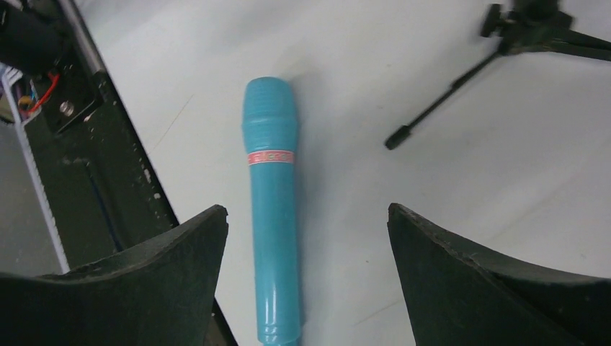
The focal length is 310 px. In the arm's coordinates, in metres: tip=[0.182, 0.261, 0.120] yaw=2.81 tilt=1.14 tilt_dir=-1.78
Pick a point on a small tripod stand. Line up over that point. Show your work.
Small tripod stand: at (531, 28)
Where the gripper would land: (343, 225)
Error right in the image ≈ 0.134 m
Error up in the image ≈ 0.120 m
Image right, in the arm's axes = (cos(yaw), sin(yaw)) = (cos(2.81), sin(2.81)) = (-0.946, 0.326)
Image up, in the arm's axes = (-sin(yaw), cos(yaw)) = (-0.326, -0.946)
Move = error right × image right + error up × image up = 0.134 × (-0.946, 0.326) + 0.120 × (-0.326, -0.946) = (-0.166, -0.070) m
Goal = tip + move = (0.182, 0.261) + (-0.166, -0.070) = (0.016, 0.191) m
Length of the move = √((-0.166)² + (-0.070)²) = 0.180 m
Lined up to begin with (within 0.02 m)? 0.180 ≥ 0.02, so no
